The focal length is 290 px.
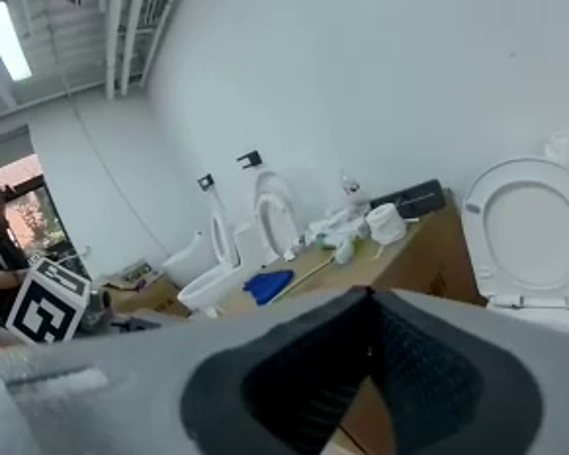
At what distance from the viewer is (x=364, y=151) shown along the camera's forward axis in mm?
1228

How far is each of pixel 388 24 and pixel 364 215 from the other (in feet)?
2.384

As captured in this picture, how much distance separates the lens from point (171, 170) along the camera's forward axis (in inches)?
145.81

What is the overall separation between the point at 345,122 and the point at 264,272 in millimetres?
719

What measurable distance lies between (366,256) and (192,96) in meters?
2.196

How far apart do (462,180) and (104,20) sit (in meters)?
3.188

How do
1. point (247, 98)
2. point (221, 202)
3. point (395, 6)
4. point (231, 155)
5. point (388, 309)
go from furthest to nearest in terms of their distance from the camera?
point (221, 202) > point (231, 155) > point (247, 98) > point (395, 6) > point (388, 309)

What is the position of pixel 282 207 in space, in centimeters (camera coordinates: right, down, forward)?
(-1.1, -9.1, 143.5)

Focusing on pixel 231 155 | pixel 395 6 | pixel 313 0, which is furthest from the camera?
pixel 231 155

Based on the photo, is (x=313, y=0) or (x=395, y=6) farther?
(x=313, y=0)

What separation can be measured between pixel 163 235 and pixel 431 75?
139.63 inches

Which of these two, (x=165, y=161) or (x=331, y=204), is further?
(x=165, y=161)

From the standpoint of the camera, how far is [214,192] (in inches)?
118.55

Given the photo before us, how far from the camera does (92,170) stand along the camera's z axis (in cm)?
339.6

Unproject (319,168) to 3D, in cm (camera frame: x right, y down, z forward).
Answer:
(17.9, -30.4, 153.5)

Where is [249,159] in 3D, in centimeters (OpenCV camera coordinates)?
(-25.3, -46.3, 205.7)

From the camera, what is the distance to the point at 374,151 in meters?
1.184

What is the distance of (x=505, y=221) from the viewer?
609 millimetres

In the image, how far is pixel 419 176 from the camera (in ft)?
3.522

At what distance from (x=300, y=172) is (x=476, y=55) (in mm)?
1160

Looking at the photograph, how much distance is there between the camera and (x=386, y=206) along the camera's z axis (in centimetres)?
93.7

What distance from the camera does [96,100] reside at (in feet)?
11.029

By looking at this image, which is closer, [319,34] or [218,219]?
[319,34]
